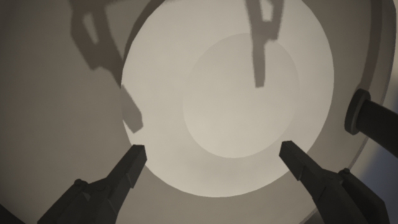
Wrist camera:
The estimated depth of the point at (141,68) from the camera is 0.10 meters.
The distance from the camera to the plate at pixel (226,90) is 0.13 meters.
The vector from the point at (146,122) to the plate at pixel (226,90) has a length of 0.07 meters.
